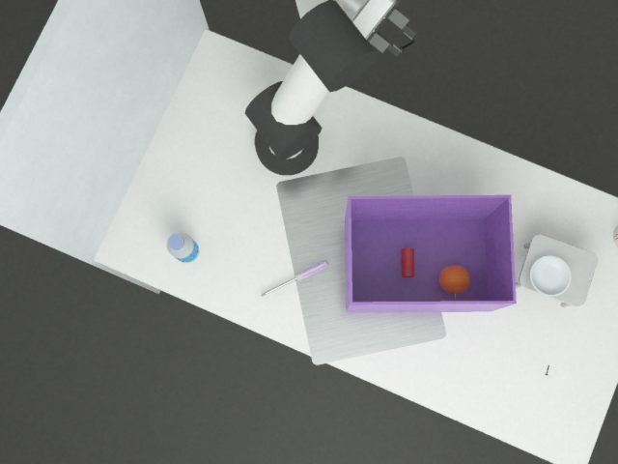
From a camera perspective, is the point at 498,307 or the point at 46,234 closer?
the point at 46,234

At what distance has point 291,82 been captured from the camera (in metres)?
1.40

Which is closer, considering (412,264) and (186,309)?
(412,264)

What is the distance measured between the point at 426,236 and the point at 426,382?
302mm

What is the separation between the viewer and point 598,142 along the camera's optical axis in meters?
2.40

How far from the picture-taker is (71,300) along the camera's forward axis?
2.35 metres

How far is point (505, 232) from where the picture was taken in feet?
4.82

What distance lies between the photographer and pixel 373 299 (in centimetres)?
163.5

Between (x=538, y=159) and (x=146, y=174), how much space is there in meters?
1.27

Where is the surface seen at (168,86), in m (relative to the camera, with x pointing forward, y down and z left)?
(1.666, -0.308, 0.298)

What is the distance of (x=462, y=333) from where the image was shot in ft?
5.33

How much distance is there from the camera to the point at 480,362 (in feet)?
5.29

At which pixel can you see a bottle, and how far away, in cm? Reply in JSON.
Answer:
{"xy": [182, 247], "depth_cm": 154.6}

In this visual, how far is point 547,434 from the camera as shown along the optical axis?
5.207 feet

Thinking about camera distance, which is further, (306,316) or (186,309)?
(186,309)

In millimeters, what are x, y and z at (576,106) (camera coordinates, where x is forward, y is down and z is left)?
(2425, -386, -828)

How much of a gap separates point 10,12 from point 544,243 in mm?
1857

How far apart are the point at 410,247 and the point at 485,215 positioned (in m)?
0.17

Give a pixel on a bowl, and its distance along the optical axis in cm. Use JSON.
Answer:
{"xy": [550, 275], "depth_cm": 154.0}
